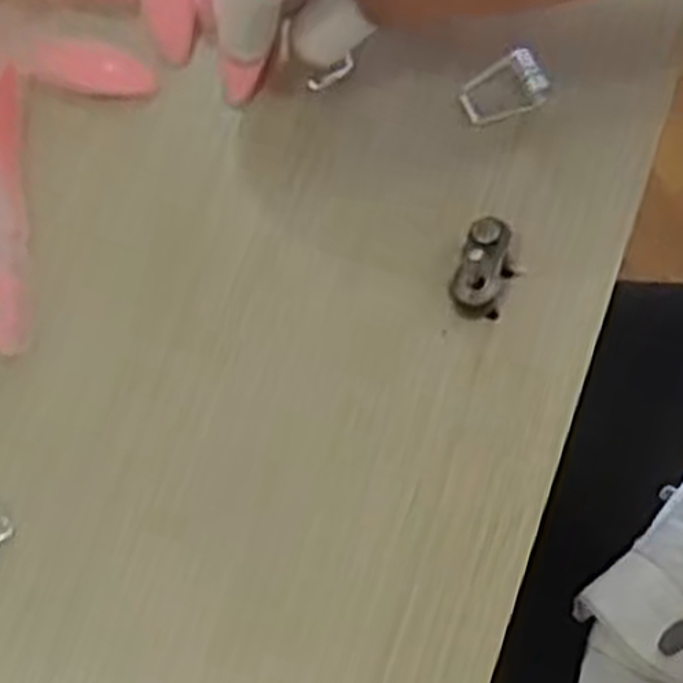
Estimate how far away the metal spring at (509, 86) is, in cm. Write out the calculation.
Endpoints: (464, 115), (542, 67)
Physical size ≈ 2.5 cm
Size in pixels = √((542 − 464)² + (115 − 67)²) = 92 px
Focal length ≈ 1030 px
Depth = focal length × physical size ÷ size in pixels = 1030 × 2.5 ÷ 92 = 28.0 cm
